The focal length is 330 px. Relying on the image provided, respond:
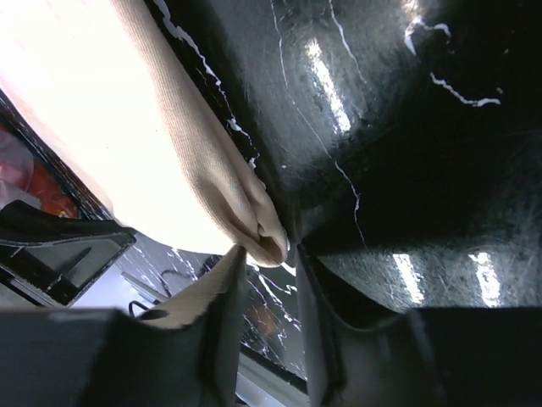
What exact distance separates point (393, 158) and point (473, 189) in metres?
0.020

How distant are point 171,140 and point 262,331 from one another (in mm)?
233

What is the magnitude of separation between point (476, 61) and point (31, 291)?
34.0 cm

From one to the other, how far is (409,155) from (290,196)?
54 millimetres

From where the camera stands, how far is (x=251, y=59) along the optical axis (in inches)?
3.76

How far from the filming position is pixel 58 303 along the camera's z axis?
0.286 metres

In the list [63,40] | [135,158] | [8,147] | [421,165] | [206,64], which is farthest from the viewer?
[8,147]

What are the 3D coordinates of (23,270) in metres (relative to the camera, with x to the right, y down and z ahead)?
(-0.210, 0.053, 0.274)

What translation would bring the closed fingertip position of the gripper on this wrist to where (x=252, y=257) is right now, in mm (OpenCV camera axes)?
(-8, 3, 0)

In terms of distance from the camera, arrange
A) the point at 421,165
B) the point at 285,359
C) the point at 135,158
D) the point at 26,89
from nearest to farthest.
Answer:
the point at 421,165
the point at 135,158
the point at 26,89
the point at 285,359

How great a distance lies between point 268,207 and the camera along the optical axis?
137mm

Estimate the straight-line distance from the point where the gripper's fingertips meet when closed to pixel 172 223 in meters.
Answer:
0.069

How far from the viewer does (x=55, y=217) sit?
32.3 centimetres

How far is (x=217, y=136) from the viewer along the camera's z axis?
4.71 inches

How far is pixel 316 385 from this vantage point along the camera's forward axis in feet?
0.276

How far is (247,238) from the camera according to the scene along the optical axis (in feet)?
0.467

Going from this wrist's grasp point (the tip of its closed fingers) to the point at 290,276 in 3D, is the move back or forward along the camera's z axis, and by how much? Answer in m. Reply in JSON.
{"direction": "forward", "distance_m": 0.030}

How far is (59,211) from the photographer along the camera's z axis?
48.8cm

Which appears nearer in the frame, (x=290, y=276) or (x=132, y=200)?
(x=290, y=276)

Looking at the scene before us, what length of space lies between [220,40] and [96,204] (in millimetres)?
384

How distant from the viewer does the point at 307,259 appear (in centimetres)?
12.0

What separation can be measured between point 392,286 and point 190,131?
0.301 feet

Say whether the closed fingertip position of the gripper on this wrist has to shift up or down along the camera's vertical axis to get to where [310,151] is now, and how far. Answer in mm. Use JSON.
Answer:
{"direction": "up", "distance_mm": 37}

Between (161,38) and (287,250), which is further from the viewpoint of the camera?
(287,250)

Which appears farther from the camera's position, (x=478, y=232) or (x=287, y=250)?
(x=287, y=250)

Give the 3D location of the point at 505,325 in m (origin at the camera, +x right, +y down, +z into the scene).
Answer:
(0.023, 0.012, 0.033)

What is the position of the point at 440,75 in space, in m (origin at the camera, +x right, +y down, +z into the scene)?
(0.034, -0.027, 0.066)
